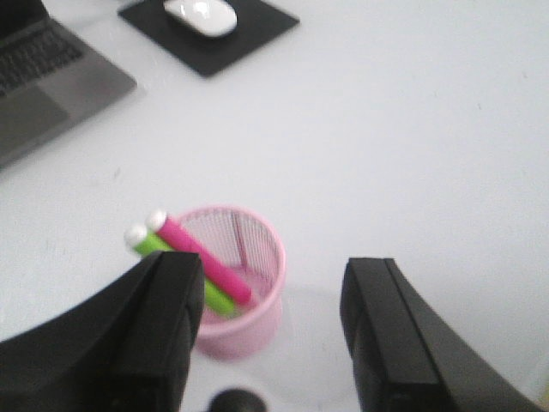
What's the spatial distance between the spot at (460,222) and the spot at (288,141)? I need it in centimeters. Leave out the unit. Answer: 18.0
Which is further off, the spot at (178,371) or the spot at (288,141)? Answer: spot at (288,141)
Camera distance of the spot at (108,131)? I need it in centimeters. Leave out the unit. Answer: 45.2
What's the depth to the spot at (460,222)? I need it in centimeters. Leave out the unit. Answer: 37.8
